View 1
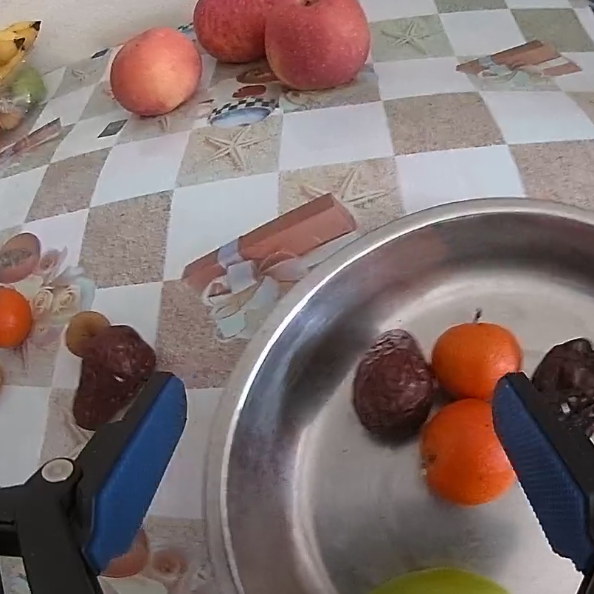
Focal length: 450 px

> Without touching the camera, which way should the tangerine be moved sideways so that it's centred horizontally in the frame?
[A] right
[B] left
B
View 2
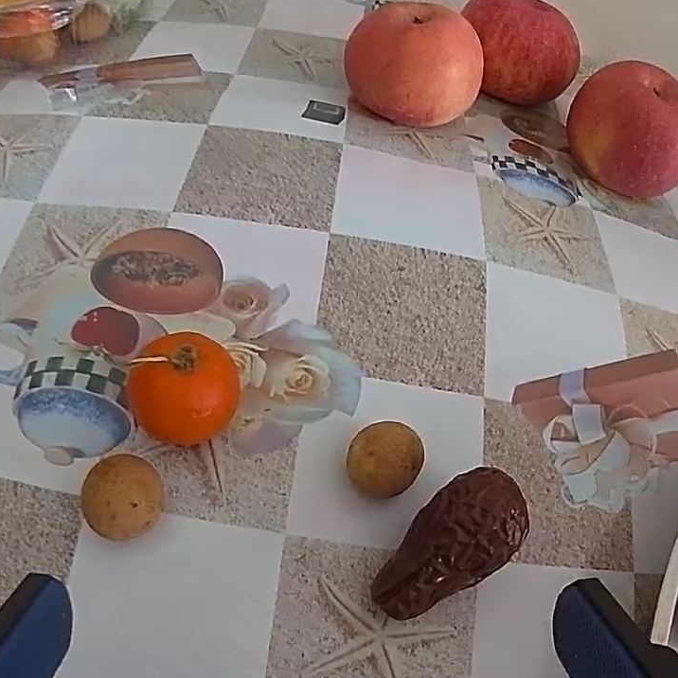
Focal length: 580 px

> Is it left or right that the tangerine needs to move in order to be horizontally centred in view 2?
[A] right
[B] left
A
